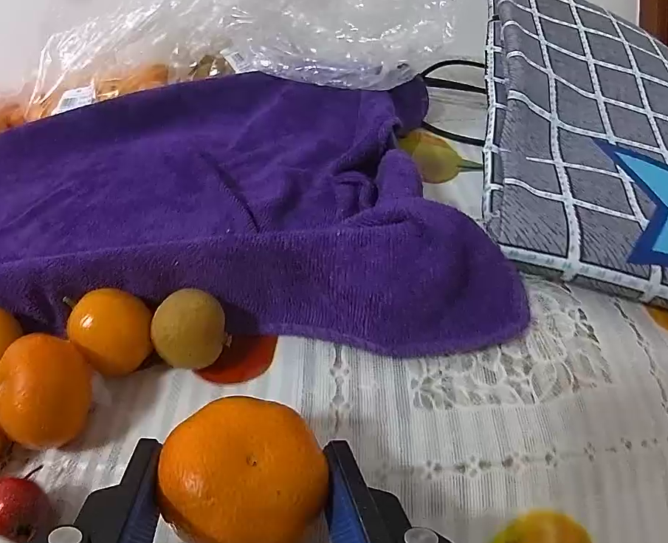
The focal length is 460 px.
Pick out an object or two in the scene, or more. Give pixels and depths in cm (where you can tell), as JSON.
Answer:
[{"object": "small red fruit", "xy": [17, 507], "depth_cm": 9.6}, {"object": "blue star", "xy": [663, 188]}, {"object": "purple towel", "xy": [176, 210], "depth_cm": 23.0}, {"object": "large orange", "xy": [243, 478], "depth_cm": 8.9}]

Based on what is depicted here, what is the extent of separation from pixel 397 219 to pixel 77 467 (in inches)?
5.45

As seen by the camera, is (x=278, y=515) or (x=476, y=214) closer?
(x=278, y=515)

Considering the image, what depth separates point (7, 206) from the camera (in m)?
0.266

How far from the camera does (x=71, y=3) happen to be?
1.175ft

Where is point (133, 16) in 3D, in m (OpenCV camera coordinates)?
(-0.183, -0.266, 0.374)

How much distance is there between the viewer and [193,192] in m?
0.237

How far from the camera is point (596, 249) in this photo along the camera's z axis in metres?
0.167

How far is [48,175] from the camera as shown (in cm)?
29.4

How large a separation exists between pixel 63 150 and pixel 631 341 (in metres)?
0.390

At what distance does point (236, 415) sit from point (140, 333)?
0.067 meters

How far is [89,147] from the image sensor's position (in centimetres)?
31.3

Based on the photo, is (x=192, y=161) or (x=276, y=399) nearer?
(x=276, y=399)

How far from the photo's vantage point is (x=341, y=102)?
27.3cm

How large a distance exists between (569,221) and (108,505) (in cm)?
19.4

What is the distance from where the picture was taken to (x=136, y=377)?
156 mm

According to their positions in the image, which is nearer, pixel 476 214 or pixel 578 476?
pixel 578 476

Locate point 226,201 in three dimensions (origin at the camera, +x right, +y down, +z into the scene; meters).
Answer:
(-0.053, -0.036, 0.222)
